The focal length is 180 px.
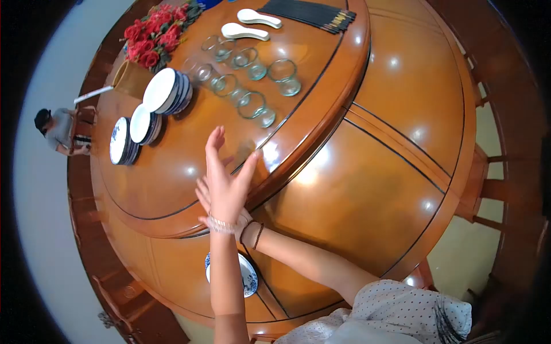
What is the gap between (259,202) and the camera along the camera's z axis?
1.267 ft

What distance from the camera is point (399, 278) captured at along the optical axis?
0.333m

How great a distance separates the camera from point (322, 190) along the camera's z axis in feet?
1.266

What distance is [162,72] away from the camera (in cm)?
28.7

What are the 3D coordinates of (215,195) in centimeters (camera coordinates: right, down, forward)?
(-9.0, 2.5, 21.7)

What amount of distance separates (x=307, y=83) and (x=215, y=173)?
0.821ft

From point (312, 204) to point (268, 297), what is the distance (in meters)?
0.291

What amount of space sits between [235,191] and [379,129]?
0.326 m

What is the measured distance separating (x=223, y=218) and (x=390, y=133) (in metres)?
0.370

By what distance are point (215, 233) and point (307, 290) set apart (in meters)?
0.288

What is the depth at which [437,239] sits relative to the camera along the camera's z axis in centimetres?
30.8

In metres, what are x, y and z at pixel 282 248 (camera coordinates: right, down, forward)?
(-0.005, 0.128, 0.292)

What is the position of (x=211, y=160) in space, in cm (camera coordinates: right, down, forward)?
(-9.7, -2.0, 21.8)

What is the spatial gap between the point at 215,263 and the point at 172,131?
0.363 metres

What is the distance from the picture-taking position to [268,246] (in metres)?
0.297

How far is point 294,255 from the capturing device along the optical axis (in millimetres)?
285

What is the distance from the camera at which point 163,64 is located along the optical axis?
42.3 centimetres

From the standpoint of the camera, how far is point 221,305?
22.9cm
